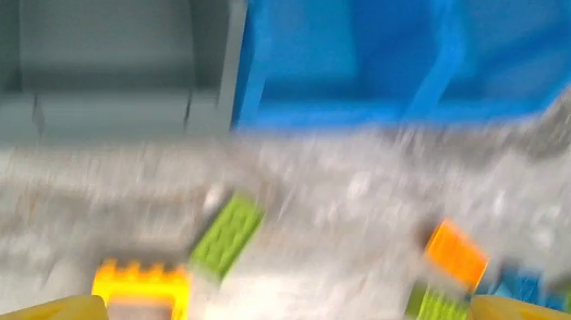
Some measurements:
In the camera image, the lime green brick located at column 225, row 240 is absent from which side of the orange brick located at column 450, row 249: right or left? right
Which direction, left or right, in the image should the lime green brick located at column 225, row 240 be carried to place it onto the orange brick located at column 450, row 249? right
